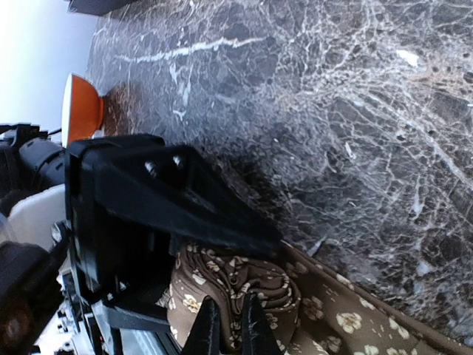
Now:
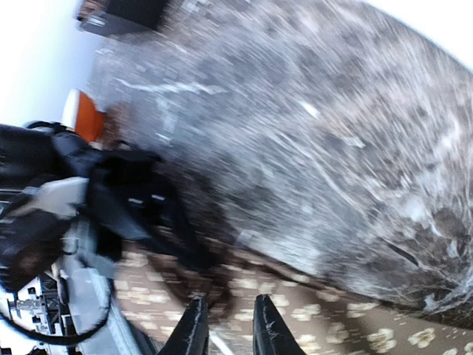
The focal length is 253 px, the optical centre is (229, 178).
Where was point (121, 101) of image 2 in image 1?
[124, 80]
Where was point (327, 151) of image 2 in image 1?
[439, 115]
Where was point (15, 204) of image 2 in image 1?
moved
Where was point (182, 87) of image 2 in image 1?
[197, 47]
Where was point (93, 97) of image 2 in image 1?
[92, 82]
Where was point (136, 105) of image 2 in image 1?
[141, 80]
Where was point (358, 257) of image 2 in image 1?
out of view
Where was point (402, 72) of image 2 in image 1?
out of view
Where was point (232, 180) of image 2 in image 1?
[291, 166]
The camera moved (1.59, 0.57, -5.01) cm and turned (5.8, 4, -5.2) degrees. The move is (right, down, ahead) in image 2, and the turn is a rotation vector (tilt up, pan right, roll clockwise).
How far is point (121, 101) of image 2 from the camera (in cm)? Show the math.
In image 1: (124, 80)
Lens distortion: too large to triangulate
Depth ≈ 32.4 cm
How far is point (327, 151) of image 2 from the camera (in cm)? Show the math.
In image 1: (439, 115)
Lens distortion: too large to triangulate
Depth ≈ 11.4 cm
